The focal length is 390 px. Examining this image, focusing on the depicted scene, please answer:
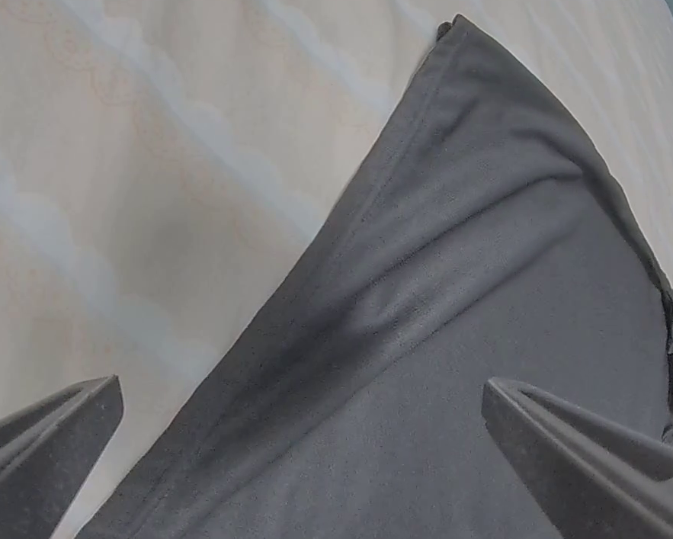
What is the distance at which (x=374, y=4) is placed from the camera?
193 mm

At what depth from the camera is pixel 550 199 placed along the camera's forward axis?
0.257 m

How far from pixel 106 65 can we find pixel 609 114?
1.498 ft

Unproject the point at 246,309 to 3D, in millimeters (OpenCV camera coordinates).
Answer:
(-36, 17, 157)

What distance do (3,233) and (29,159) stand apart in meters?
0.028

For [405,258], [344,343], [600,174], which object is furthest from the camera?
[600,174]

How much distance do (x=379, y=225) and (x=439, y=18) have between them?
0.501 feet

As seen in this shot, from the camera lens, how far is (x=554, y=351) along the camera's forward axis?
0.257 meters

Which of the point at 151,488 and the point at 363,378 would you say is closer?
the point at 151,488

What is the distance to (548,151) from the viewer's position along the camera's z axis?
258 mm

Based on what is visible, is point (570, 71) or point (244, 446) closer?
point (244, 446)

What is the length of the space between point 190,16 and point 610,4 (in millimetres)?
612

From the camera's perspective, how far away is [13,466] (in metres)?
0.052

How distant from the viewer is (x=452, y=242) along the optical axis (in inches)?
8.22

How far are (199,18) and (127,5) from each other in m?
0.032

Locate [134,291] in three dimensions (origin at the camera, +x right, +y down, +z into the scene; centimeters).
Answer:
(-7.3, 1.0, 13.4)

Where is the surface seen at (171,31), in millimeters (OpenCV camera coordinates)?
(-69, -98, 137)

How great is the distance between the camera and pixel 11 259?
111 mm

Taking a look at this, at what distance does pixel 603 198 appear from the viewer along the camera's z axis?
0.313 metres

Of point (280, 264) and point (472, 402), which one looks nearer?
point (280, 264)

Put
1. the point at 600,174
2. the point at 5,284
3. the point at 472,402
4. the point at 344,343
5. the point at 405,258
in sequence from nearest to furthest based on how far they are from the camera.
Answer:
1. the point at 5,284
2. the point at 344,343
3. the point at 405,258
4. the point at 472,402
5. the point at 600,174

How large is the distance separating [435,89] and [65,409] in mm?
219

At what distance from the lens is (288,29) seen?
0.167 metres
